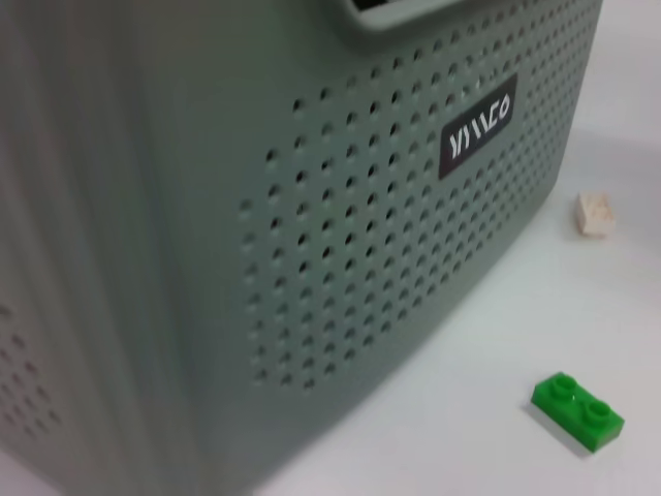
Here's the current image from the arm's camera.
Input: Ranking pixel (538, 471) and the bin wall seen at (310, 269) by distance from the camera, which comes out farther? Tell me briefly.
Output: Pixel (538, 471) is farther.
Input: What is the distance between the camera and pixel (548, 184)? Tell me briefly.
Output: Its depth is about 37.0 centimetres.
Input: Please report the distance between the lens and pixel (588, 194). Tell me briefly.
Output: That's 38.3 centimetres.
